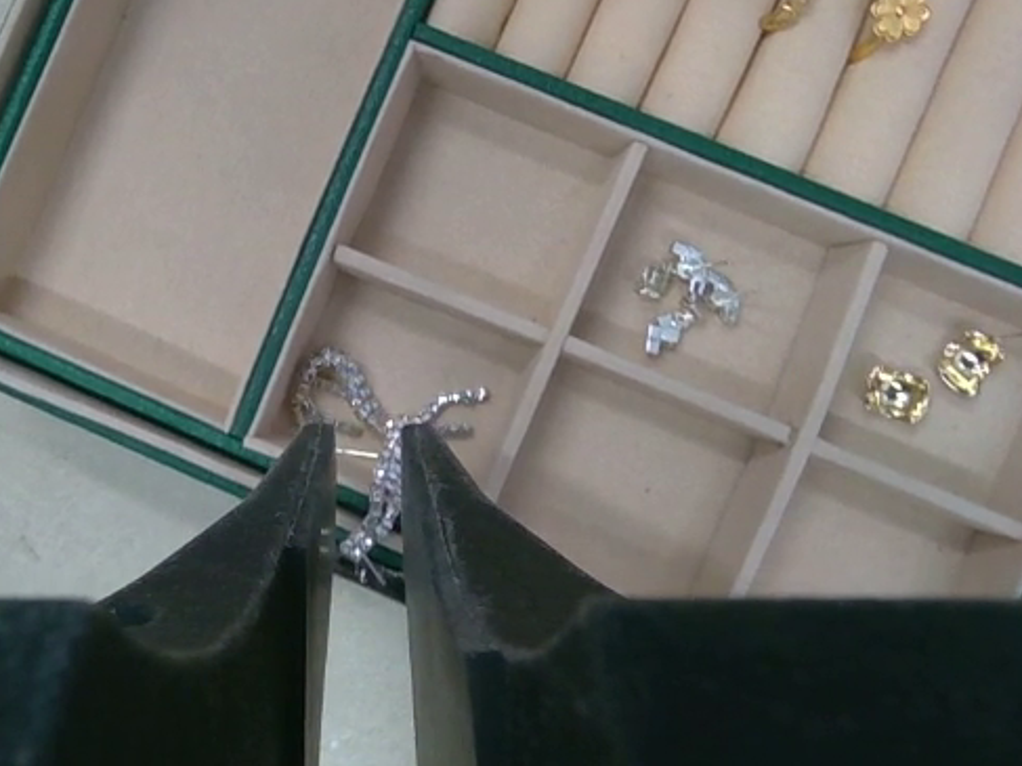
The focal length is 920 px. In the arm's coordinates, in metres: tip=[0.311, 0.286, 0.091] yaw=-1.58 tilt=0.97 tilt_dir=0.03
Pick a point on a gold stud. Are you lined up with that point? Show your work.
Gold stud: pixel (892, 385)
Where the gripper would land, going straight down: (379, 437)
Gap right in the image ≈ 0.101 m
Gap up in the image ≈ 0.010 m
Image right, in the arm's axes = (cos(yaw), sin(yaw)) = (cos(-1.58), sin(-1.58)) = (-0.009, -1.000)
Image up, in the arm's axes = (-sin(yaw), cos(yaw)) = (1.000, -0.009)
Move = gap right * image right + gap up * image up = 0.101 * (-0.009, -1.000) + 0.010 * (1.000, -0.009) = (0.009, -0.101) m
Goal = tip + move = (0.311, 0.286) + (0.009, -0.101) = (0.320, 0.185) m
Length of the move = sqrt(0.009^2 + (-0.101)^2) = 0.101 m
Lined up (within 0.02 m)? 0.101 >= 0.02, so no
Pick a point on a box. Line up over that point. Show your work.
Box: pixel (269, 177)
Where the gripper would land, going straight down: (379, 437)
Gap right in the image ≈ -0.022 m
Gap up in the image ≈ 0.054 m
Image right, in the arm's axes = (cos(yaw), sin(yaw)) = (cos(-1.58), sin(-1.58)) = (-0.009, -1.000)
Image up, in the arm's axes = (-sin(yaw), cos(yaw)) = (1.000, -0.009)
Move = gap right * image right + gap up * image up = -0.022 * (-0.009, -1.000) + 0.054 * (1.000, -0.009) = (0.054, 0.022) m
Goal = tip + move = (0.311, 0.286) + (0.054, 0.022) = (0.365, 0.308) m
Length of the move = sqrt(0.054^2 + 0.022^2) = 0.058 m
Lined up to begin with (within 0.02 m)? 0.058 >= 0.02, so no
